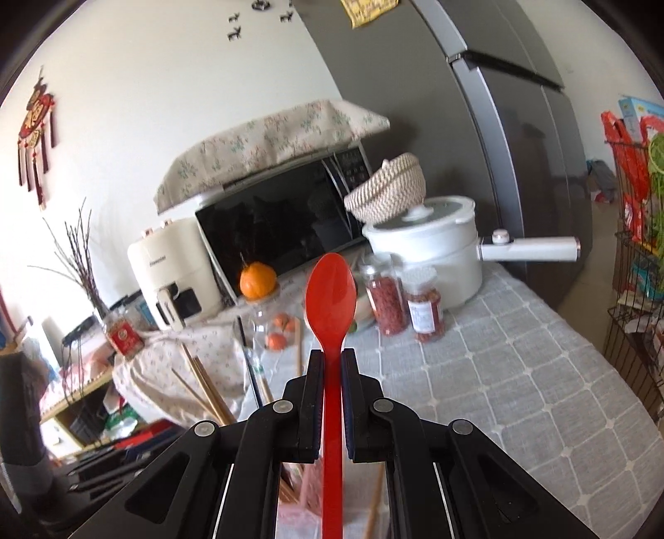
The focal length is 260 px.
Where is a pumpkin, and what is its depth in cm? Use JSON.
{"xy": [257, 277], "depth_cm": 49.7}
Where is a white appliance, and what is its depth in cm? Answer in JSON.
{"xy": [171, 266], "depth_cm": 56.6}
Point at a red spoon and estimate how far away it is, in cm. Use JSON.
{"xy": [330, 296], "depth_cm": 13.2}
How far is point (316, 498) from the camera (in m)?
0.17
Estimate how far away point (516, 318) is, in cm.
35.7
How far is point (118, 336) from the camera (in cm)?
54.9
